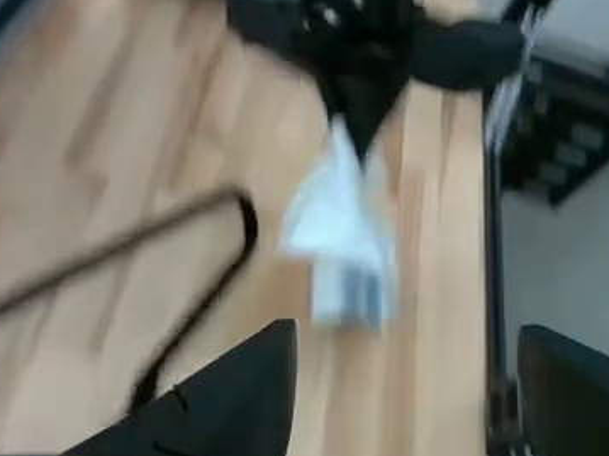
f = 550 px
**Question:** Could you check if the hanging sock at (343,233) is closer to the camera than 860 mm? Write 1 for yes and 0 for no.
**Answer:** 1

**Question:** Find the depth of pixel (502,304). In millimeters, please.
**Answer:** 534

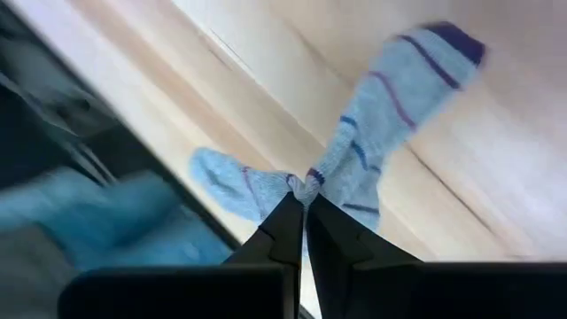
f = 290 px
**Question:** Could you check if pixel (256,113) is closer to the camera than 350 mm? Write 1 for yes and 0 for no.
**Answer:** 1

**Question:** Find the depth of pixel (256,112). In millimeters, please.
**Answer:** 210

